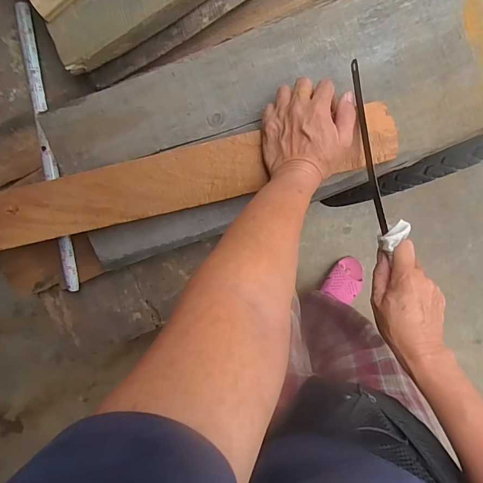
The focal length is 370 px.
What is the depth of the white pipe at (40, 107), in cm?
50.7
